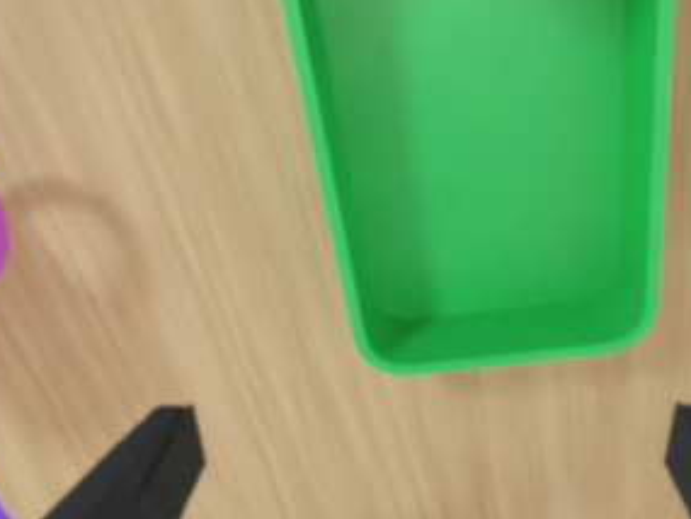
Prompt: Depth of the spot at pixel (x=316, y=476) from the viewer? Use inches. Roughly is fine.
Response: Looks like 14 inches.

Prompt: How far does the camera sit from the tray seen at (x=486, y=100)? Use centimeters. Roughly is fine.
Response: That's 27 centimeters.

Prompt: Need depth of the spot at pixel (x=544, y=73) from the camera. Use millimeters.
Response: That's 260 millimeters.

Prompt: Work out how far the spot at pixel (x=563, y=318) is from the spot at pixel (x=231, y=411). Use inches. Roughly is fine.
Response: Just about 7 inches.

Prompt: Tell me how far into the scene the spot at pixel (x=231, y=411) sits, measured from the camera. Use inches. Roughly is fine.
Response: Estimated at 14 inches.

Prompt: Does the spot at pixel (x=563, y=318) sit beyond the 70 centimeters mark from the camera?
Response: Nope.

